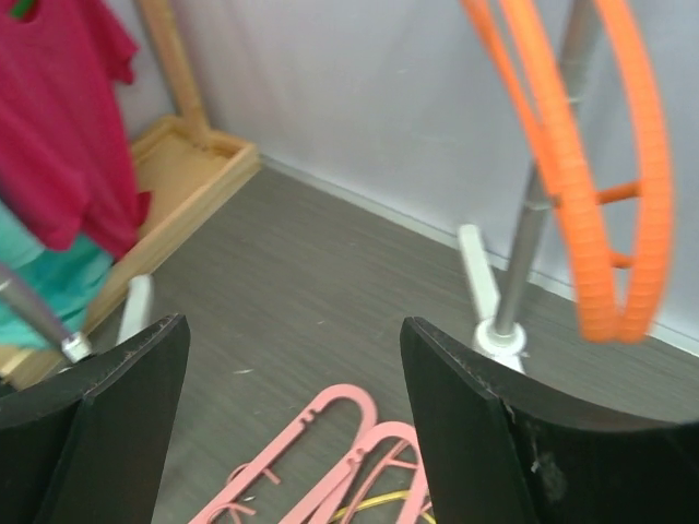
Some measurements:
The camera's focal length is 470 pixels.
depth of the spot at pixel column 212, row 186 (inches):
30
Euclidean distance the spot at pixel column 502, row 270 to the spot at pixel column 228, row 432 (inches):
17
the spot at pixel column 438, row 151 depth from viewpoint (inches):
26
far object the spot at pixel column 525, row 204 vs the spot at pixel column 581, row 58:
spot at pixel column 525, row 204
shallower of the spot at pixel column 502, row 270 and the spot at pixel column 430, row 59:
spot at pixel column 430, row 59
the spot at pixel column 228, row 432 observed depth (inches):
22
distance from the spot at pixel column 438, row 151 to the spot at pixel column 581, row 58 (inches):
14
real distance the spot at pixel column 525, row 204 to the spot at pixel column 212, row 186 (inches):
21
